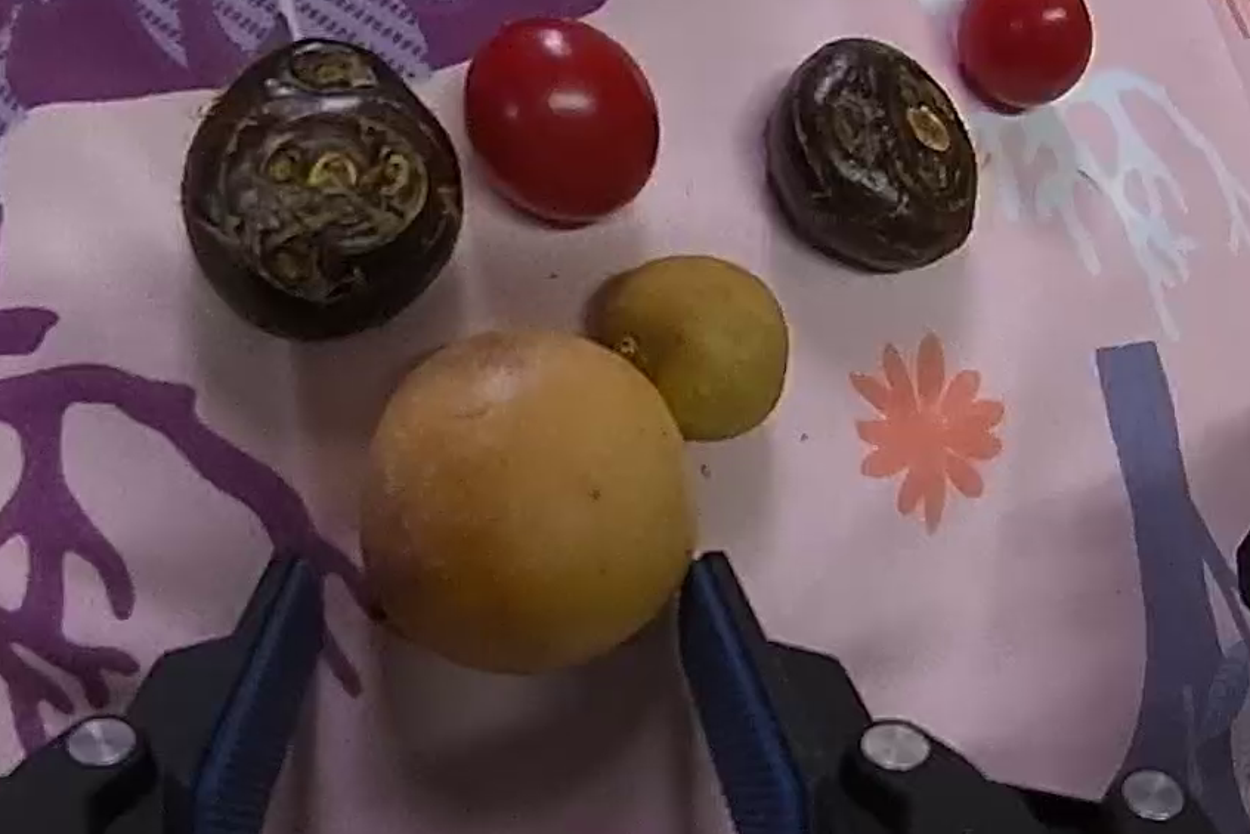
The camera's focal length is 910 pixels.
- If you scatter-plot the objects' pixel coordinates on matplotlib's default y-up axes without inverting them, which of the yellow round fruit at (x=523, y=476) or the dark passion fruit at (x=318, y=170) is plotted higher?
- the yellow round fruit
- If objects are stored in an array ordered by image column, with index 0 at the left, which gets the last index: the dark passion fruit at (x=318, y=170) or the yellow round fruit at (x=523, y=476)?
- the yellow round fruit
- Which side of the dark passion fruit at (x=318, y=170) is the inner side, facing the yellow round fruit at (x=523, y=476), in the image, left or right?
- right
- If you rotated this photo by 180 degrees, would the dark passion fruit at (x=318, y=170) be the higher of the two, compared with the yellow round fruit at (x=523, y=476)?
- no
